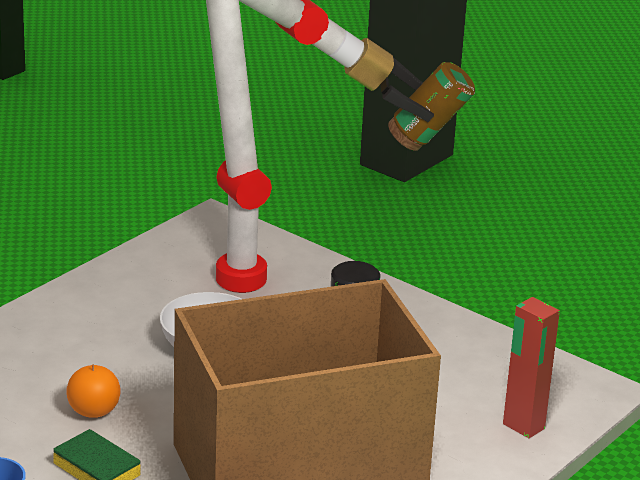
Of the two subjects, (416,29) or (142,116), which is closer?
(416,29)

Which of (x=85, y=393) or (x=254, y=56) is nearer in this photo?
(x=85, y=393)

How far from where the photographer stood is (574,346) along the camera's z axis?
4.560 meters

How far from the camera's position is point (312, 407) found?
2.359 m

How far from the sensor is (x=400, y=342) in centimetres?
250.3

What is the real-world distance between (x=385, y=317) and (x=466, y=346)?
0.308 metres

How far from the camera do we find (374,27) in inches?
202.24

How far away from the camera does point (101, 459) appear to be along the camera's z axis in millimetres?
2485

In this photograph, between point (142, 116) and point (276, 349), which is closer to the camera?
point (276, 349)

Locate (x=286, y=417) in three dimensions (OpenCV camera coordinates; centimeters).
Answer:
(-4.2, 22.5, 235.2)

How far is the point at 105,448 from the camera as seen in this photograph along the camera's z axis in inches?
98.70

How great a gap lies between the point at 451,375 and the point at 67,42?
11.635ft

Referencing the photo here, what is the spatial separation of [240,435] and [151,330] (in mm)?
515

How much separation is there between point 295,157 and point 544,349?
2.891m

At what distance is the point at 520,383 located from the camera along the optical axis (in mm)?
2590

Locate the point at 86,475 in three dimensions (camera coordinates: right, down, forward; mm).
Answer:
(-311, 313, 2467)

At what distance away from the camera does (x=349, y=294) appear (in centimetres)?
253.4
